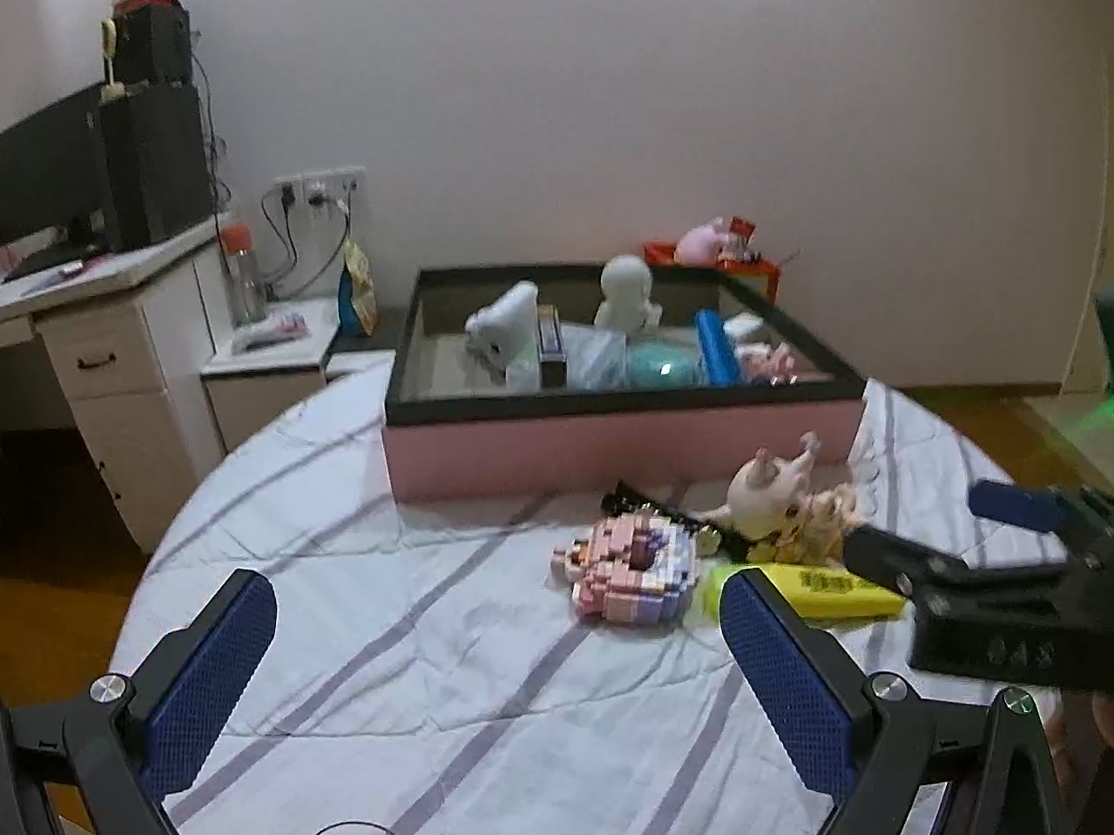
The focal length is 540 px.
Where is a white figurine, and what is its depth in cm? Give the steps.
Position in the image: (498, 330)
Endpoints: (477, 357), (537, 289)
Apparent size = √((537 - 477)² + (357 - 289)²) = 91 px
Physical size ≈ 6.7 cm
Depth = focal length · physical size / apparent size = 540 · 6.7 / 91 = 39.8 cm
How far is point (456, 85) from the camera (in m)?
1.14
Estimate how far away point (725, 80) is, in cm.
113.7
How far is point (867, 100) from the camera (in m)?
1.13
